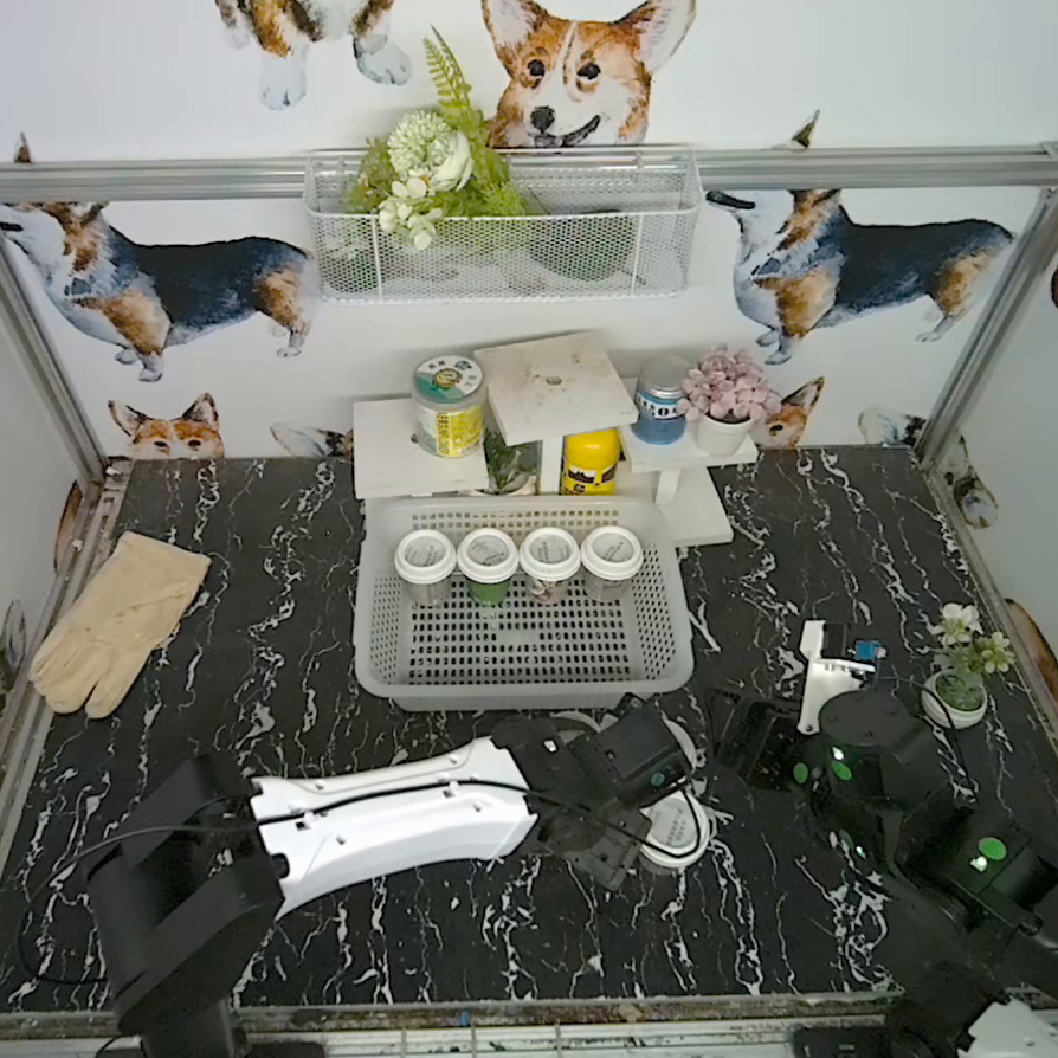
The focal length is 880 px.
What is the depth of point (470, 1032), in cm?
78.4
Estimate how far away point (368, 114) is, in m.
0.886
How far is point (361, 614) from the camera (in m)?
0.954
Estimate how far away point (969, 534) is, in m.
1.208
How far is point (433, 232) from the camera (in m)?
0.826
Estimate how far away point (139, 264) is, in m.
1.036
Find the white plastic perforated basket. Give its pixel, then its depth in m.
(464, 602), 1.066 m
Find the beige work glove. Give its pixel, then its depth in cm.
(114, 623), 106.2 cm
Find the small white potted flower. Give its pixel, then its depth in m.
(959, 691), 0.937 m
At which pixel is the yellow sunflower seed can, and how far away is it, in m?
(451, 387), 0.967 m
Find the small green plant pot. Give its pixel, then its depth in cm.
(511, 466), 111.9 cm
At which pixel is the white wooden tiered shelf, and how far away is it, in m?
(566, 398), 0.982 m
